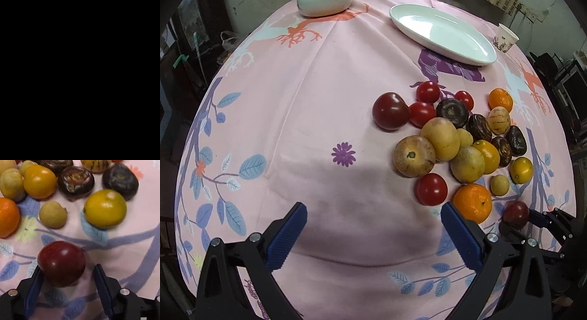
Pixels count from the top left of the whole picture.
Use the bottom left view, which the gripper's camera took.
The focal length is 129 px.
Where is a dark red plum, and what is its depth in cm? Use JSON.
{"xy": [61, 263], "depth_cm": 9.4}
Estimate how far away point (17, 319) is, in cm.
6.0
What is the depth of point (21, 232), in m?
0.138
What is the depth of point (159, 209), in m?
0.138
